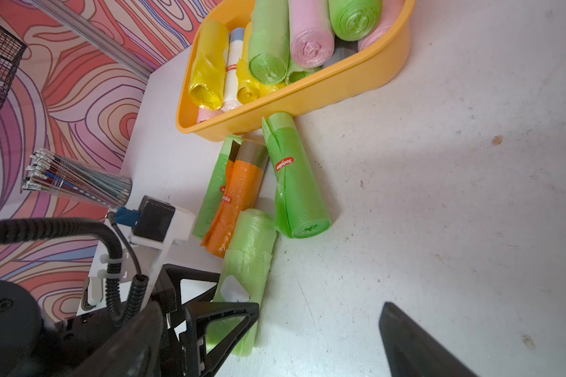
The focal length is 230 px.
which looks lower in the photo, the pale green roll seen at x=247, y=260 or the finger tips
the finger tips
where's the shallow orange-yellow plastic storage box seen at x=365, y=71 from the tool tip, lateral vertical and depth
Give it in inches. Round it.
right by 4, up by 3, forward by 7
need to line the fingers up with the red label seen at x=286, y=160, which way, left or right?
right
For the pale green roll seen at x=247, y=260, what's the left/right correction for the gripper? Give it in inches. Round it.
left by 1
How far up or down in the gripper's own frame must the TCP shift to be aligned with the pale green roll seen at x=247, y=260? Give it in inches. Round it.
down by 4
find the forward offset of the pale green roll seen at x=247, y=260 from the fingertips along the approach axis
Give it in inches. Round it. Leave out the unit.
5
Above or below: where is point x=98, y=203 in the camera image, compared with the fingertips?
above
